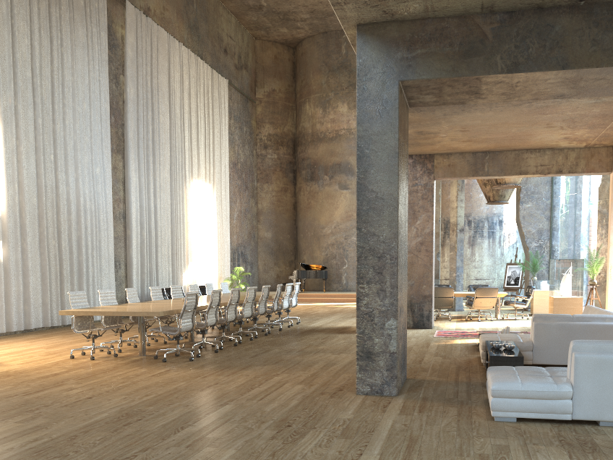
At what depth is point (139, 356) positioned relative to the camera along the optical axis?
9.78 metres

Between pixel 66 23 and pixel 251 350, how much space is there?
31.9 feet

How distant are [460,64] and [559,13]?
1012 millimetres

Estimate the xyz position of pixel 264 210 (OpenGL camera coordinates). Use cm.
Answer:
(-190, 84, -2965)

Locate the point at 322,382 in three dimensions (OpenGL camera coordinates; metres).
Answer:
(0.19, -1.81, -7.38)

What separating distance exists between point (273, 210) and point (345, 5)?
77.1 ft

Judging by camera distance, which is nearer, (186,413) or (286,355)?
(186,413)

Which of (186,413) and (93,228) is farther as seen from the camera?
(93,228)

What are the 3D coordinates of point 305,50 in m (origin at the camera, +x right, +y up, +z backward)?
(-0.03, 7.89, -29.85)

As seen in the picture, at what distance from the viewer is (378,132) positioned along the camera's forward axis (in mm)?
6778

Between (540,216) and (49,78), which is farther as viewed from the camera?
(540,216)

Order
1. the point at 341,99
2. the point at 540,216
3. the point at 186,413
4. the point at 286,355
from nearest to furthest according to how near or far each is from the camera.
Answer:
the point at 186,413
the point at 286,355
the point at 540,216
the point at 341,99

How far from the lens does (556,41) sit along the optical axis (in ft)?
21.0

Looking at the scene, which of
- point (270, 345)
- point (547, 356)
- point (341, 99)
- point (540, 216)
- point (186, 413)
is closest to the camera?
point (186, 413)

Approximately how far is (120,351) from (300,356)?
119 inches

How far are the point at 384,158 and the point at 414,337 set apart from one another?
6.37 metres

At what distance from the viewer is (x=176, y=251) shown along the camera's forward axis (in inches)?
816

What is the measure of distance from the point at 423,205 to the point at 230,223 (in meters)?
13.2

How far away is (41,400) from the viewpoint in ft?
21.4

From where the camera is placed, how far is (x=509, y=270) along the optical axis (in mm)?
22810

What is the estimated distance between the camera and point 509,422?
5.35 meters

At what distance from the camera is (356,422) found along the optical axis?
5434 mm

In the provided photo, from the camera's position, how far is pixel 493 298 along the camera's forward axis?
1591cm
